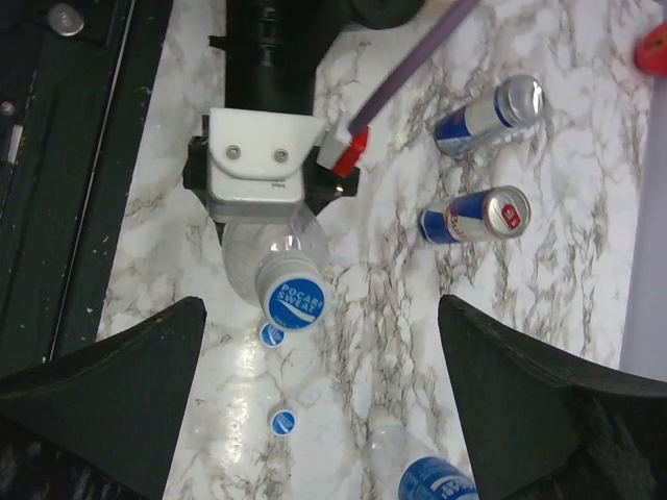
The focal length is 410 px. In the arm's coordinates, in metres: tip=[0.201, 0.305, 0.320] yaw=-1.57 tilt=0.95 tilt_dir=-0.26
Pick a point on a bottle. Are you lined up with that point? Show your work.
Bottle: at (274, 260)
Where the gripper would land, going straight down: (299, 300)
Offset right in the picture: about -0.008 m
Offset up in the picture: about 0.018 m
Picture right, in the arm's axes = (cos(yaw), sin(yaw)) = (cos(-1.57), sin(-1.57)) = (0.001, -1.000)
Picture up, in the arm's axes = (-sin(yaw), cos(yaw)) = (1.000, 0.001)
Move = offset right * picture right + offset up * picture up = -0.008 * (0.001, -1.000) + 0.018 * (1.000, 0.001) = (0.018, 0.008) m
Goal = tip + move = (0.201, 0.305) + (0.018, 0.008) = (0.219, 0.313) m
Length of the move = sqrt(0.018^2 + 0.008^2) = 0.01970 m
Lined up (within 0.02 m)? 0.01970 < 0.02, so yes
